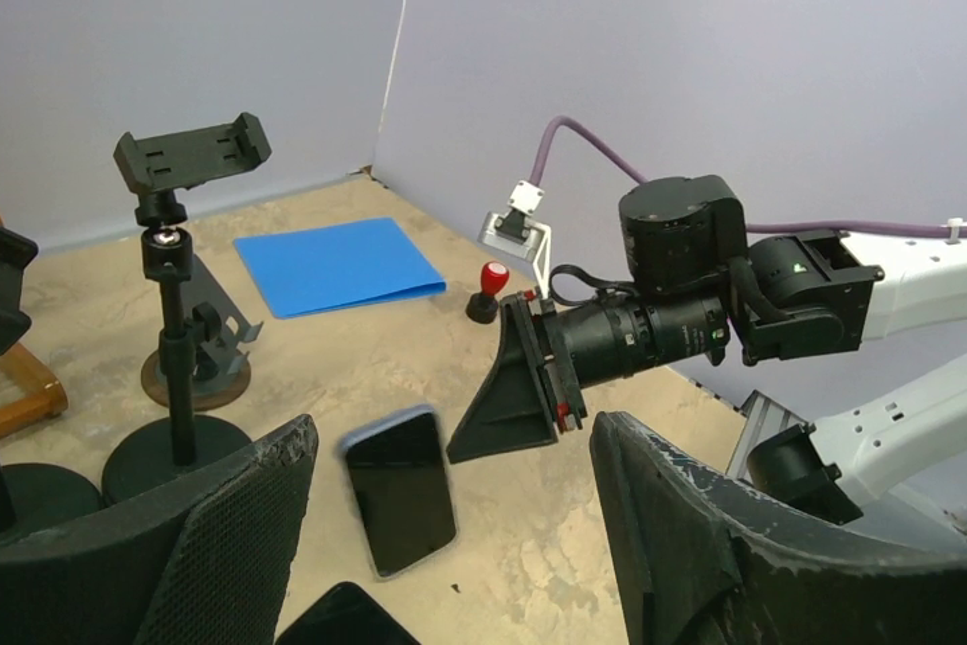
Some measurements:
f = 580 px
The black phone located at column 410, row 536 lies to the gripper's left.
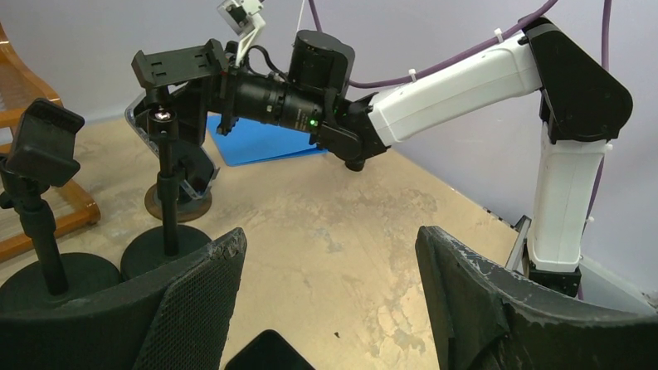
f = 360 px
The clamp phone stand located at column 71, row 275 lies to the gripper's left.
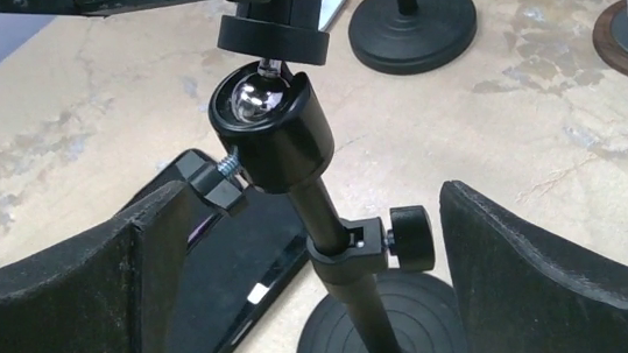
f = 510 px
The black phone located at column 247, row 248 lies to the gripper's left.
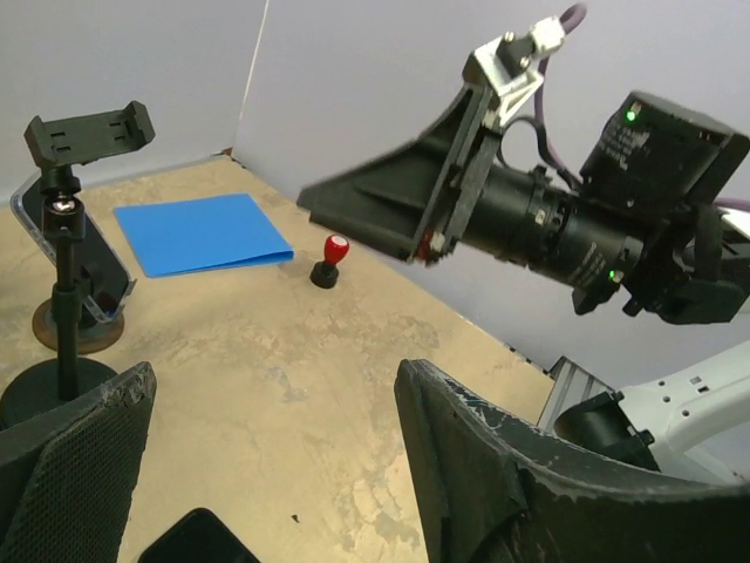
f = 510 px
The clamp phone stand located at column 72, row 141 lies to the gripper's left.
